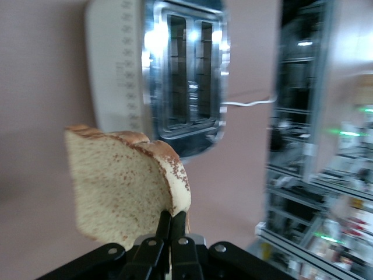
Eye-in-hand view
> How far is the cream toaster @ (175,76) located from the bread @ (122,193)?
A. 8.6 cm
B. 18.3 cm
B
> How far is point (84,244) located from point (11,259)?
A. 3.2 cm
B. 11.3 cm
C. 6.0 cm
B
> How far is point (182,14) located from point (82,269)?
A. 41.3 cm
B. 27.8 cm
B
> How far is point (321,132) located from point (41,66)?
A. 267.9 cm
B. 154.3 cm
B
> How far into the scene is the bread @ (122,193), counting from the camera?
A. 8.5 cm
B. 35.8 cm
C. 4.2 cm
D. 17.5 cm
D
